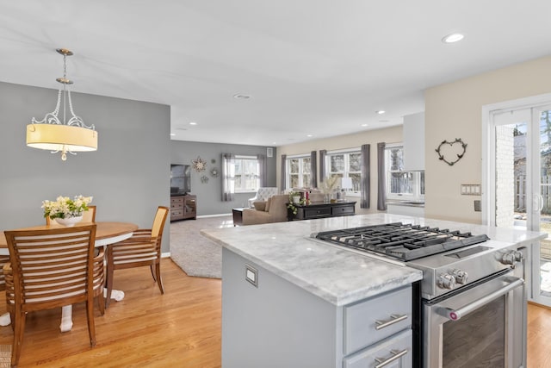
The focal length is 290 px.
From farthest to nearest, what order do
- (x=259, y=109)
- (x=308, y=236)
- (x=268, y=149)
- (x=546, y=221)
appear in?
(x=268, y=149), (x=259, y=109), (x=546, y=221), (x=308, y=236)

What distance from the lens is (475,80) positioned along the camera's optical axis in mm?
3268

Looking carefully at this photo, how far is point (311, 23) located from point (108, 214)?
3.69 metres

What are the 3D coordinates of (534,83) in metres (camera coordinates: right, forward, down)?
(2.54, 2.84, -0.99)

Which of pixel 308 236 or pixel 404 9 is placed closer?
pixel 308 236

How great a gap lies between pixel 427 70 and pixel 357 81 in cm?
75

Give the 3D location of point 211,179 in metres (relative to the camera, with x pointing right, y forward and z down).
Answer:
(-2.12, 9.54, -0.14)

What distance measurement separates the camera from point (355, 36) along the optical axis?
2377 mm

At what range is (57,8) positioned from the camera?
1985 millimetres

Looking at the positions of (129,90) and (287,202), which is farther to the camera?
(287,202)

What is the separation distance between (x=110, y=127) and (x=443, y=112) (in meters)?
4.48

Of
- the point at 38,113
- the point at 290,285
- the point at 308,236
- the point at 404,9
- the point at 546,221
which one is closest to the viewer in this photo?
the point at 290,285

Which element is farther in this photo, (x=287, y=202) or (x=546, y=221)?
(x=287, y=202)

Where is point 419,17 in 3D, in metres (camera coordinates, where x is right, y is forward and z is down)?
(1.05, 2.11, -1.21)

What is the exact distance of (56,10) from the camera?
2.02 m

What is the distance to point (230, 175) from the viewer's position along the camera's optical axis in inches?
383

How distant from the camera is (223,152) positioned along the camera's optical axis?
31.8 ft

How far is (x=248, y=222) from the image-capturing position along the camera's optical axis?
5566 millimetres

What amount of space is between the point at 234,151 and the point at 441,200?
7333 mm

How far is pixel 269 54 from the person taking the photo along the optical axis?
2.73m

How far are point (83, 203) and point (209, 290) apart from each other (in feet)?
5.19

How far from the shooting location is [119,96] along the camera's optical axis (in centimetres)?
413

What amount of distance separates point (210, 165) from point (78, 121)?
5.73m
